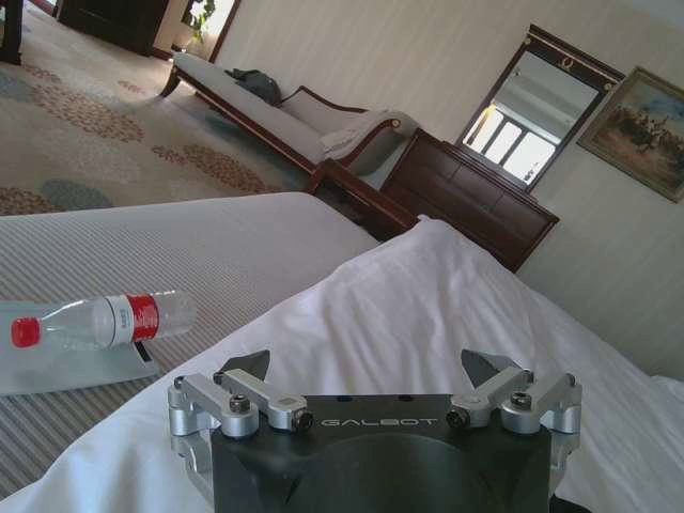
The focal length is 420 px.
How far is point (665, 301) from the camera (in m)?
3.077
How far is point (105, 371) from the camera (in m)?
0.487
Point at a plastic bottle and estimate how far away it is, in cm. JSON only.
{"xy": [98, 323], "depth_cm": 49.3}
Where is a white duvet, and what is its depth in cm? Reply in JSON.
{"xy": [386, 326], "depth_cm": 60.7}
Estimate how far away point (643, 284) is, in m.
3.101
